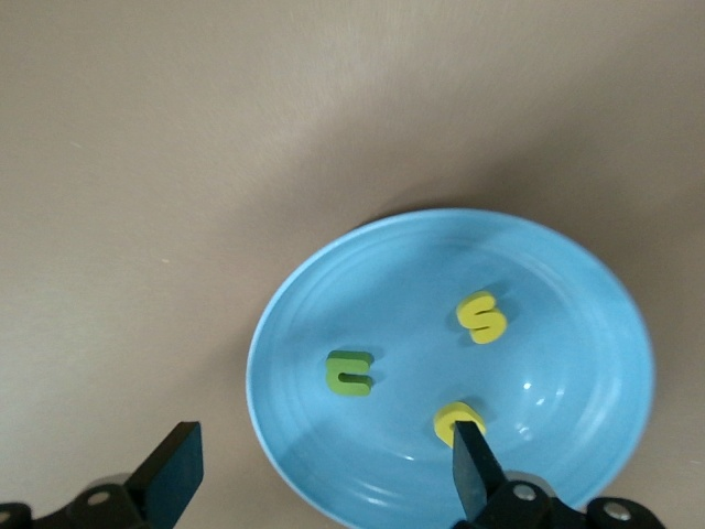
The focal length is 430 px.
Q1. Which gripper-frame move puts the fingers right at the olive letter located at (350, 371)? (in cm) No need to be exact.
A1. 1 centimeter to the right, 0 centimeters up, 7 centimeters forward.

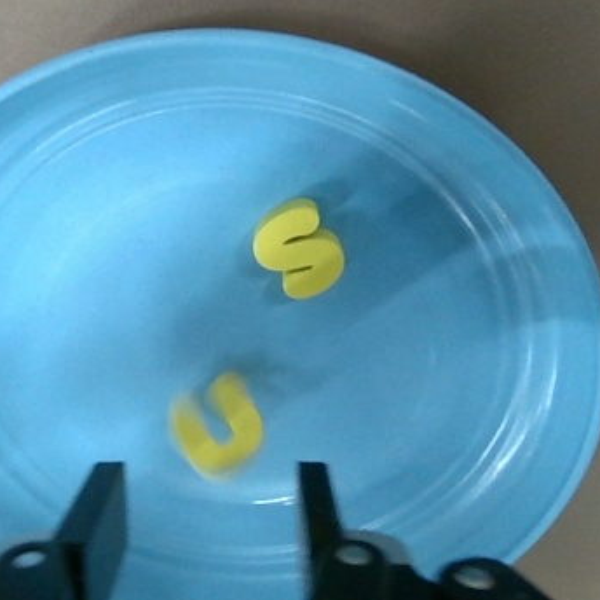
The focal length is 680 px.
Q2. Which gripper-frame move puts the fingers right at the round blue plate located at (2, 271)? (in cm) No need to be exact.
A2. 6 centimeters to the left, 5 centimeters up, 2 centimeters forward.

